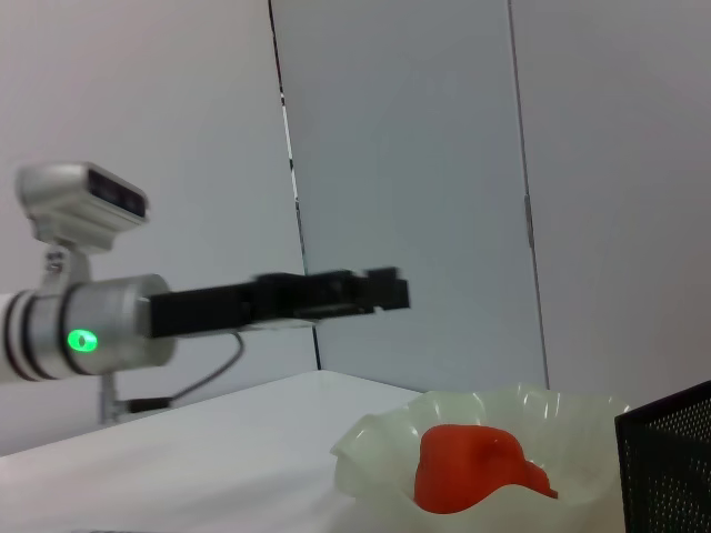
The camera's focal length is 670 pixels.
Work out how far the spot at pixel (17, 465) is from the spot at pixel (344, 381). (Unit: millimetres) 381mm
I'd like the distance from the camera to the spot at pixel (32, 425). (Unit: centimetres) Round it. 78cm
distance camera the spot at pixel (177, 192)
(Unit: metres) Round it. 0.86m
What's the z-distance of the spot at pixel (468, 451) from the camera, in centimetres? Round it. 43cm
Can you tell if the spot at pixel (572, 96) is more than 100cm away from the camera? No
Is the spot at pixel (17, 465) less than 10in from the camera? No
